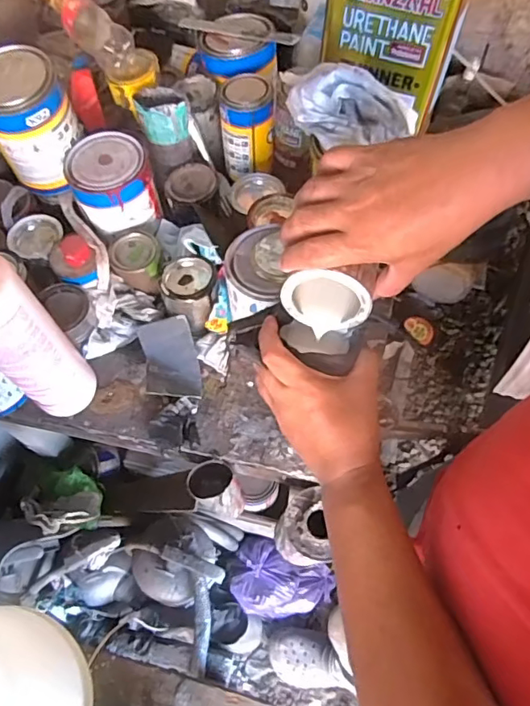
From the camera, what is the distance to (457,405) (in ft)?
5.19

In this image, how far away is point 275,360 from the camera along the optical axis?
17.41 inches

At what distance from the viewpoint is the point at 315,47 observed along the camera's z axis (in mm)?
898

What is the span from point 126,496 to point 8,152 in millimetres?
658

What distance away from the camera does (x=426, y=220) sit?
1.240 ft

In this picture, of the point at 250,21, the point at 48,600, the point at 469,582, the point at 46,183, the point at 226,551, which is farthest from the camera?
the point at 226,551

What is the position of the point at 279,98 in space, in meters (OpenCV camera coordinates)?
(0.016, -0.328, 0.725)

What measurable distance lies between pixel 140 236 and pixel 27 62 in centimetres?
22.7

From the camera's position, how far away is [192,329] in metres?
0.67

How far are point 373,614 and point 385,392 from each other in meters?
1.27

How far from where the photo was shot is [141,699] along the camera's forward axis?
0.40 metres

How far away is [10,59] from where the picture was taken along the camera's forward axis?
24.74 inches

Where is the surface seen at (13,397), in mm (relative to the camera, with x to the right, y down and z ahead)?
(-312, 57, 620)

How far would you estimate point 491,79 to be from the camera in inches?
68.42

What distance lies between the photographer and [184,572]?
868mm

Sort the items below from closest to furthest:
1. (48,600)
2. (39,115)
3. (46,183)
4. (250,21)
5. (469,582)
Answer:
(469,582), (39,115), (46,183), (250,21), (48,600)

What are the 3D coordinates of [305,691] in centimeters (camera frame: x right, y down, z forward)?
(9.7, 82.3, 117.8)

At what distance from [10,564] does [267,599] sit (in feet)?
1.77

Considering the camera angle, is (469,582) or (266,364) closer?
(469,582)

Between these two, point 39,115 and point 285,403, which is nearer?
point 285,403

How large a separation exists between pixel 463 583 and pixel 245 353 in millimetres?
241

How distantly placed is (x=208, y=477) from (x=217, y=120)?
492mm

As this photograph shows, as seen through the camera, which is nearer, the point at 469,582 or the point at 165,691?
the point at 469,582
